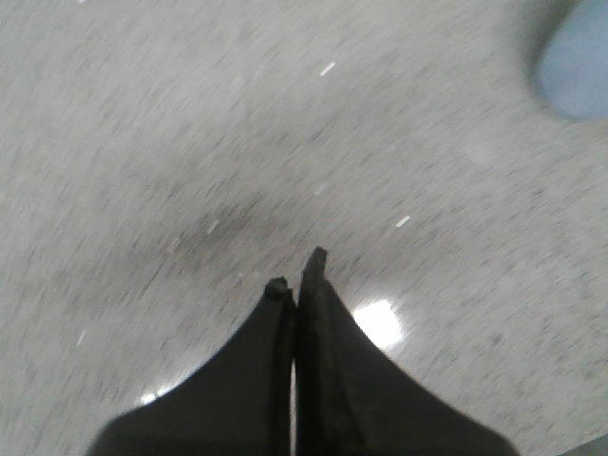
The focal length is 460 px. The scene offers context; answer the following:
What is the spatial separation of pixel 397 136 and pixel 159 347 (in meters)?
0.194

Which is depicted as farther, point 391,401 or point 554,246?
point 554,246

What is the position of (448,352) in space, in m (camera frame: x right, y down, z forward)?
(0.086, 0.087, 0.280)

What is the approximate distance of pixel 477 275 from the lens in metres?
0.287

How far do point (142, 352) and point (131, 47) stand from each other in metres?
0.188

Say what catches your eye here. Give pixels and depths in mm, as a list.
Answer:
- cup [576,62]: 268 mm

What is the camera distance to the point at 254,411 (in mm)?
63

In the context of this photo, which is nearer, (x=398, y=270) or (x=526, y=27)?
(x=398, y=270)

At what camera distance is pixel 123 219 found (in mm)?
283

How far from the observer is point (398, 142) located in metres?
0.297

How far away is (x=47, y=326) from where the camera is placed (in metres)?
0.272

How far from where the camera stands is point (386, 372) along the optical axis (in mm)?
77

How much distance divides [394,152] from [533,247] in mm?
104

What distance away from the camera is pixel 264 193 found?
0.947 ft

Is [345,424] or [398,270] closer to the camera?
[345,424]

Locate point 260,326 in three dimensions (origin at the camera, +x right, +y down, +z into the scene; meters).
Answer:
(-0.009, 0.024, 0.094)

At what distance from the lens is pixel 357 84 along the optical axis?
0.989 feet

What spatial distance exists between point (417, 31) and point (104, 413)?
302mm
